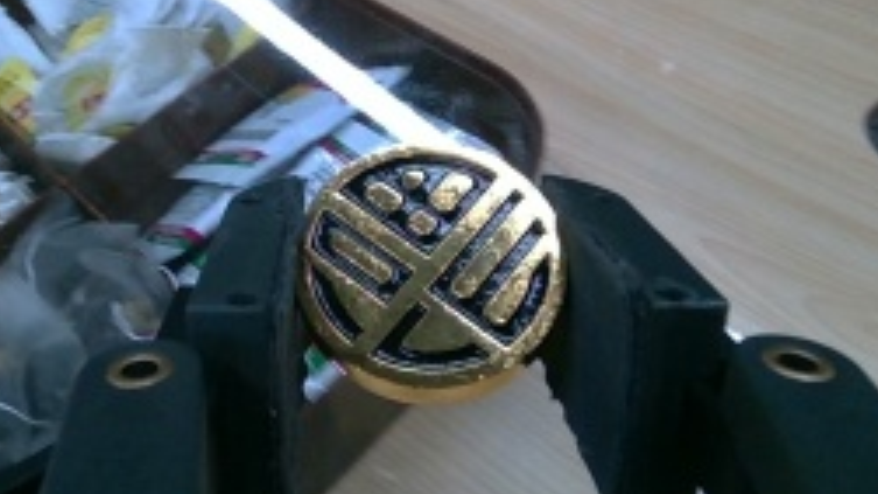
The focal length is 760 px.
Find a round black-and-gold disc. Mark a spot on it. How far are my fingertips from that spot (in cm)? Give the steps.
Where the fingertips would meet: at (415, 226), depth ≈ 11.2 cm
Round black-and-gold disc: at (432, 254), depth ≈ 9.1 cm
Forward = object depth - fingertip depth = 9.1 - 11.2 = -2.1 cm
Right of the fingertips ≈ 0.0 cm
Down from the fingertips ≈ 0.2 cm
Straight-line distance = √(forward² + right² + down²) = √((-2.1)² + 0.0² + 0.2²) = 2.1 cm
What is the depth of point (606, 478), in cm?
7.7
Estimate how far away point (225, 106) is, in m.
0.294
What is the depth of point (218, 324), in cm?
7.0
